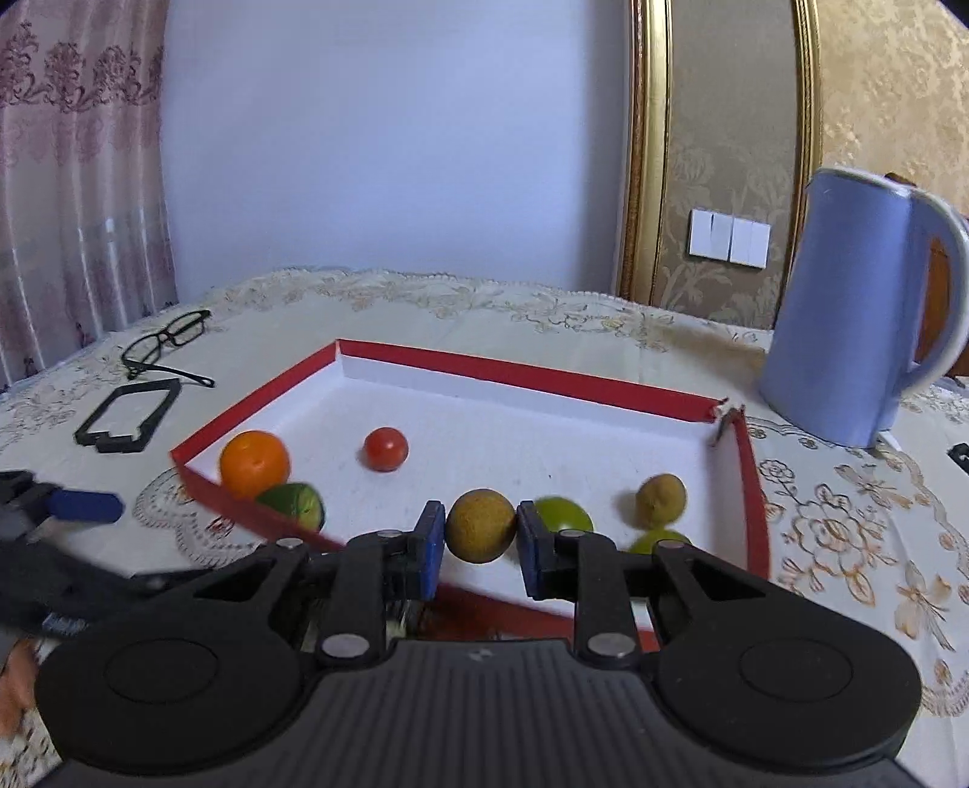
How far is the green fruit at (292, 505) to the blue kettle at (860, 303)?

41.4 centimeters

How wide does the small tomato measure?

2.6 centimeters

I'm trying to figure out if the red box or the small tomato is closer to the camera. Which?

The small tomato

